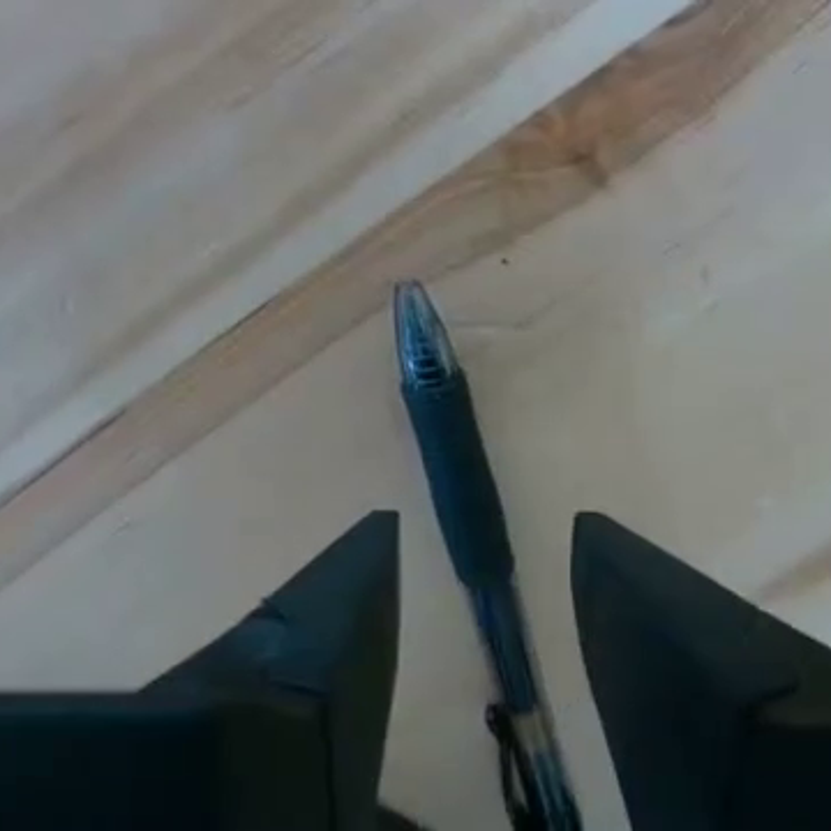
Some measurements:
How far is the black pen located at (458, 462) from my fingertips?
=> About 1.8 centimetres.
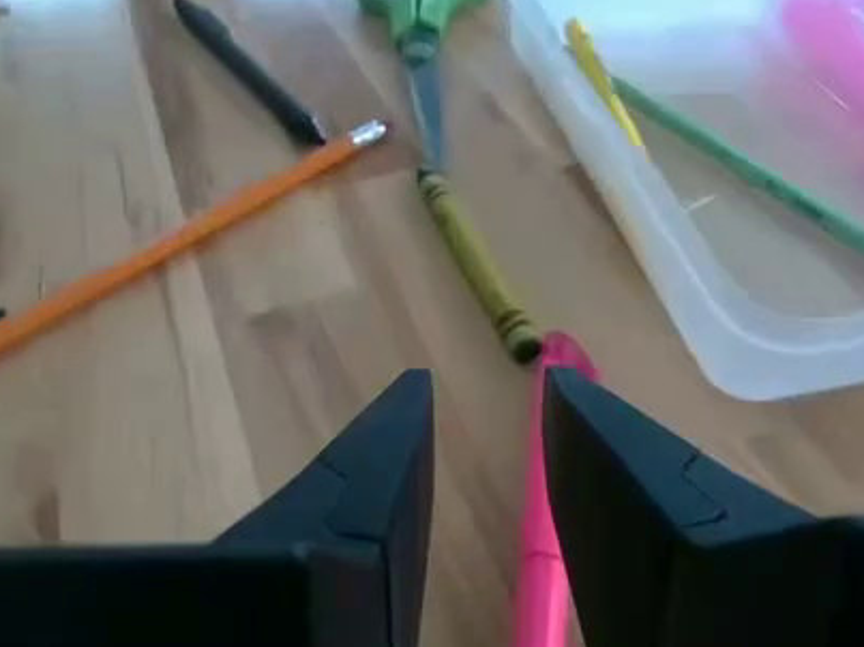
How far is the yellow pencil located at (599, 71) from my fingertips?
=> About 19.9 centimetres.
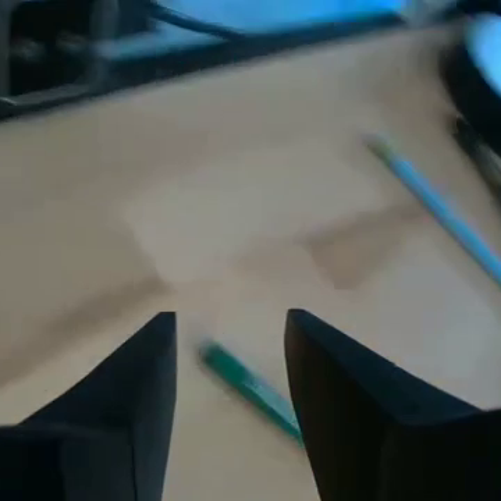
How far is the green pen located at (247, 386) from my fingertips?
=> About 6.0 centimetres.
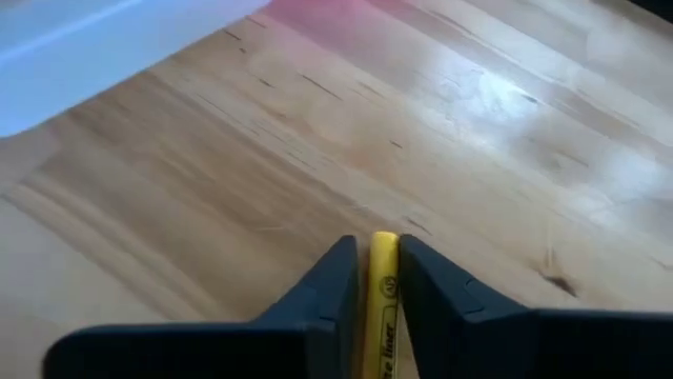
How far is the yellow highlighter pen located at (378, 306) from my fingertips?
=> About 1.9 centimetres.
